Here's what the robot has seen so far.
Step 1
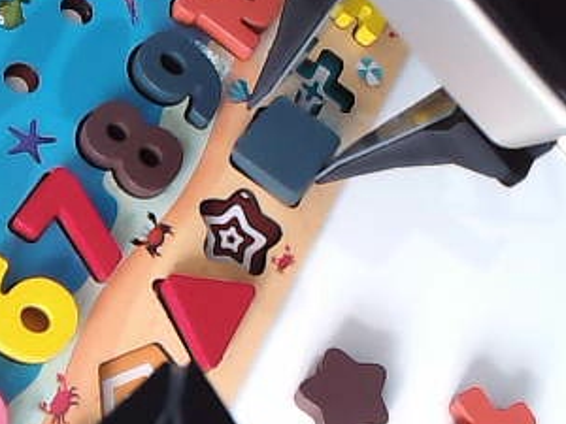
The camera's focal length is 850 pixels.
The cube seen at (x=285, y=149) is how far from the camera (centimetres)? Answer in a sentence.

It's roughly 32.0 cm from the lens.

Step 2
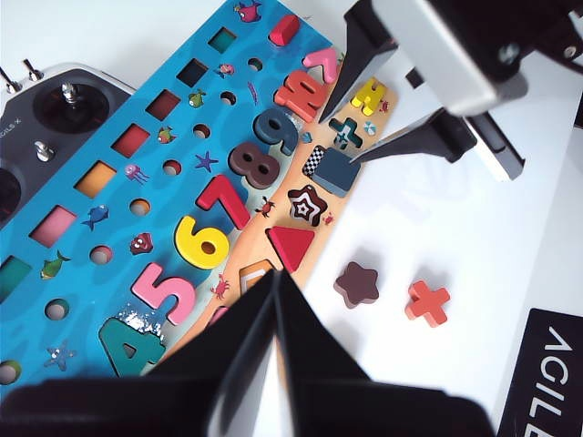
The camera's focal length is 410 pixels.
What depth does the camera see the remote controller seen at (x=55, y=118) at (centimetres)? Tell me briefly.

Estimated at 28.4 cm.

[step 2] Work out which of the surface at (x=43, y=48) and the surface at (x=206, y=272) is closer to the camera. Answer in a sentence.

Pretty sure it's the surface at (x=206, y=272).

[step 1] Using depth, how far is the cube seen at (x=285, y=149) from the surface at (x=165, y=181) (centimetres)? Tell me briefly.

~4.7 cm

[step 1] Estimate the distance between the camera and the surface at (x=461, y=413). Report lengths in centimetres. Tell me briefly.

Around 34.5 cm.

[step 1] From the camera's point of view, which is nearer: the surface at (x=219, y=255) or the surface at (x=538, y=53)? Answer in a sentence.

It's the surface at (x=538, y=53).

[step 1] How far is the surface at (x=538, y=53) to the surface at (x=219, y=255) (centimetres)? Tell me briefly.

~17.4 cm

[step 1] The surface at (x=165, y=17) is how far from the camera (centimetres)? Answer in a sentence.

That's 33.6 cm.

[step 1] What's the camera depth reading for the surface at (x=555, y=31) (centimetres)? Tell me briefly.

About 16.6 cm from the camera.

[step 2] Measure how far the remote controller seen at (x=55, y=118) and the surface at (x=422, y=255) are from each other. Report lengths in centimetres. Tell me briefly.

~30.6 cm

